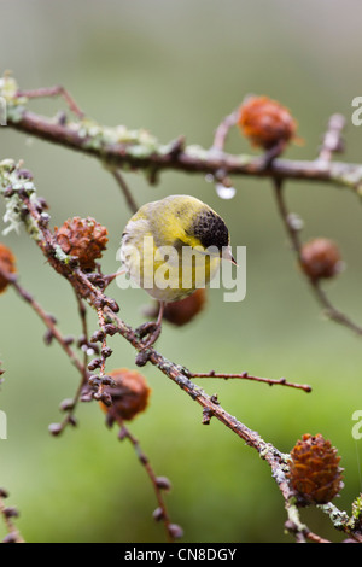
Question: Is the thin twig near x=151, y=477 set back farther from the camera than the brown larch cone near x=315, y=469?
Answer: yep

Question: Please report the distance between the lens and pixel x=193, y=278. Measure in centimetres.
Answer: 55.3 centimetres

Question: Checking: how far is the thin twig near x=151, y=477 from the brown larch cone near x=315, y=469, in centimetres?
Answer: 11.0 centimetres

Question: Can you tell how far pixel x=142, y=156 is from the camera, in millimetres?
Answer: 569 millimetres

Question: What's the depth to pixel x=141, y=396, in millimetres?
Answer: 536 millimetres

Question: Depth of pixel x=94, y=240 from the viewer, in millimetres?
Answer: 477 millimetres

